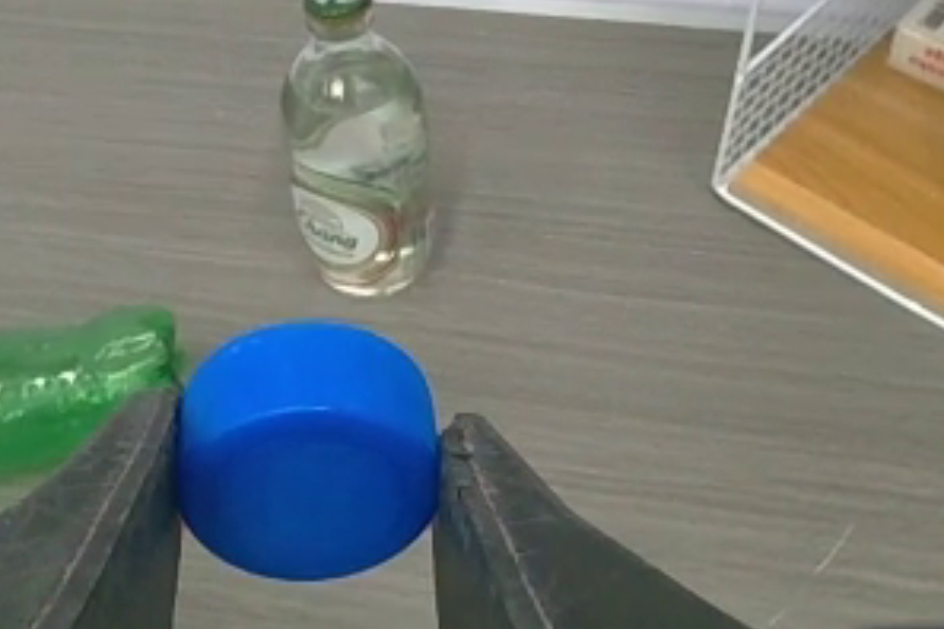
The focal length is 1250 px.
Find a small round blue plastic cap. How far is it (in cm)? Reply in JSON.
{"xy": [306, 468], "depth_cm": 13.3}
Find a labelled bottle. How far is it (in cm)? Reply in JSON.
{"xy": [357, 125], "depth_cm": 52.5}
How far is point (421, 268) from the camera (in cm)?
60.7
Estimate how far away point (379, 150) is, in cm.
53.2
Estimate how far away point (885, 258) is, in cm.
57.7
